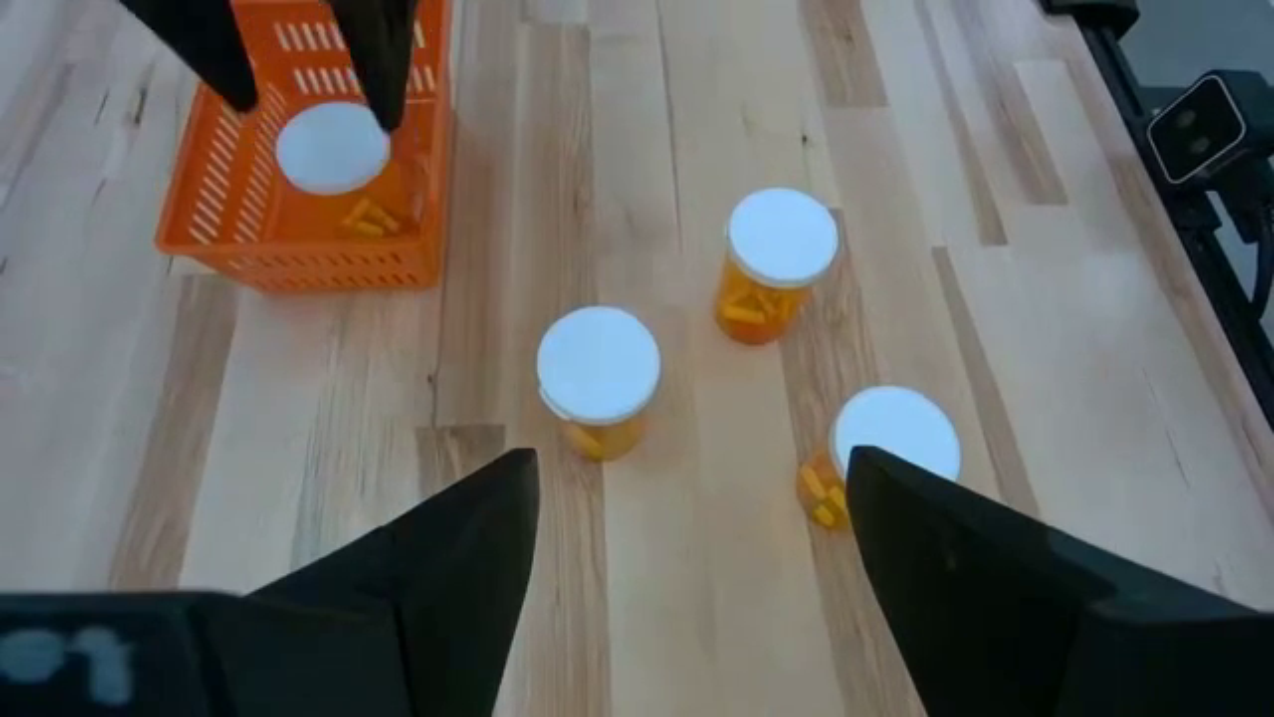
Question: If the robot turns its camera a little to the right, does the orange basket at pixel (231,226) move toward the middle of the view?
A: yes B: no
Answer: B

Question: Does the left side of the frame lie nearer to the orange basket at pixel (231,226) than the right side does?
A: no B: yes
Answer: B

